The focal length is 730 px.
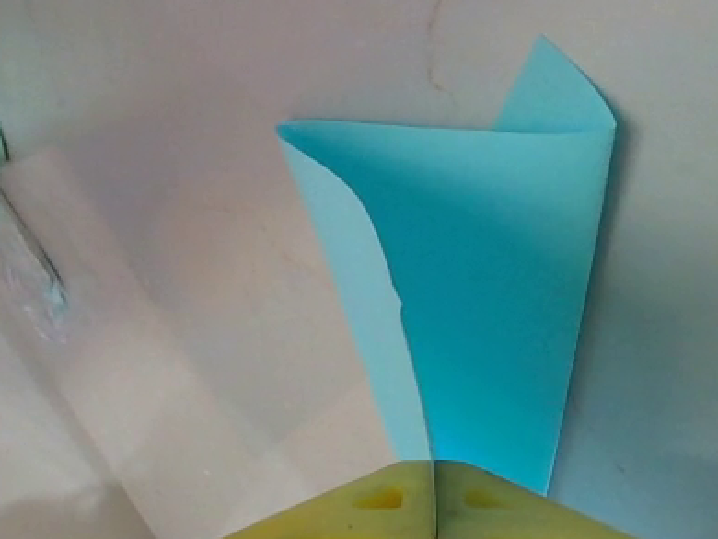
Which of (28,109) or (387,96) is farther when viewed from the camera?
(28,109)

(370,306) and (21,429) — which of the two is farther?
(21,429)

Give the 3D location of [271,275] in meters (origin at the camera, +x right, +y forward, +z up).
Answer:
(-0.023, 0.197, -0.001)

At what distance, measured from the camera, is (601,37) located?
0.085 m

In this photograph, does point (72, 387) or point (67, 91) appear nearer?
point (67, 91)

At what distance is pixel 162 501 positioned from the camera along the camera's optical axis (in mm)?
564

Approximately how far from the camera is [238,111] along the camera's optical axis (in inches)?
6.53

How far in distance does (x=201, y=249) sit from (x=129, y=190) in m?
0.044

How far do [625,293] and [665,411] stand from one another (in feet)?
0.069

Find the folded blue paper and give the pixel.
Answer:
(485, 276)

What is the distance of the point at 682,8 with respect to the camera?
0.076 m

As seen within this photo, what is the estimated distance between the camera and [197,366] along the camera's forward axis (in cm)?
29.8

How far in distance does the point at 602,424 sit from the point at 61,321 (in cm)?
40.1

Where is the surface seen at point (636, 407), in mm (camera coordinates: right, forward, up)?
(44, 113, -22)

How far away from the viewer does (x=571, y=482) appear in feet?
0.451

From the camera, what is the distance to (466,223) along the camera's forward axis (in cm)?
11.5

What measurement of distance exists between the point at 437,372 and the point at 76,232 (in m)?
0.259

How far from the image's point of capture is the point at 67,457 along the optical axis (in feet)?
2.395
